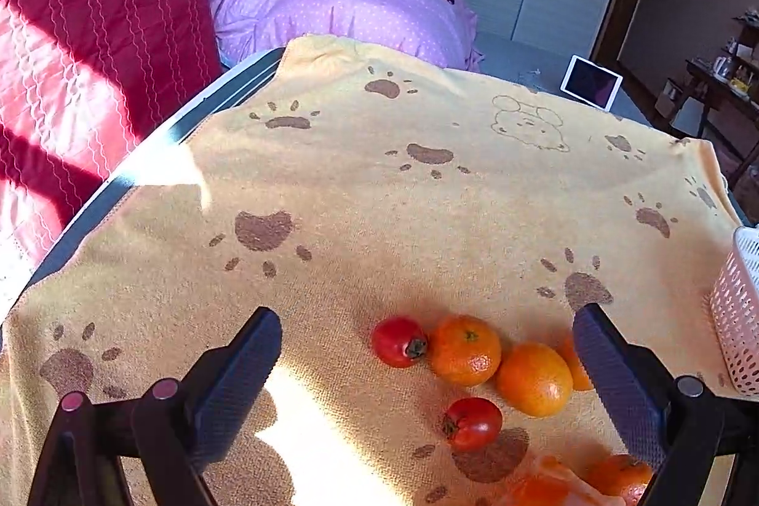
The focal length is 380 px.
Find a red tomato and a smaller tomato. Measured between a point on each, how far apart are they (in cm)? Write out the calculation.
Red tomato: pixel (398, 339), depth ≈ 18.5 cm
Smaller tomato: pixel (473, 422), depth ≈ 15.9 cm
Difference across the image ≈ 5.1 cm
Depth difference = 18.5 − 15.9 = 2.6 cm
Total distance = √(difference across the image² + depth difference²) = √(5.1² + 2.6²) = 5.7 cm
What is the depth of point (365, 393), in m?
0.18
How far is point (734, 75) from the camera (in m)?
2.00
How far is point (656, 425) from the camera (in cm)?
5.8
